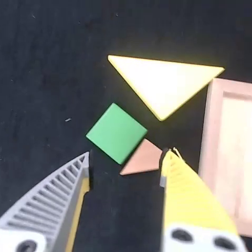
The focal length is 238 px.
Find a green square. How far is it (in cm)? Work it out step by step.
Location: (116, 133)
Endpoints: (98, 118), (134, 148)
Size in the image = sqrt((134 - 98)**2 + (148 - 118)**2) = 47 px
True size ~ 3.6 cm
Distance from the camera = focal length * true size / size in the image = 238 * 3.6 / 47 = 18.2 cm
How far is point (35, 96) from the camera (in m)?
0.194
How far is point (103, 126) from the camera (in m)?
0.186
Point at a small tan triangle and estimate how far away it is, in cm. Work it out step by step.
Location: (143, 159)
Endpoints: (132, 155), (152, 170)
Size in the image = sqrt((152 - 132)**2 + (170 - 155)**2) = 25 px
True size ~ 2.0 cm
Distance from the camera = focal length * true size / size in the image = 238 * 2.0 / 25 = 19.0 cm
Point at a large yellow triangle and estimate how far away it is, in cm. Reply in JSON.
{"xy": [165, 84], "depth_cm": 19.2}
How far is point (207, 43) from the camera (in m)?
0.201
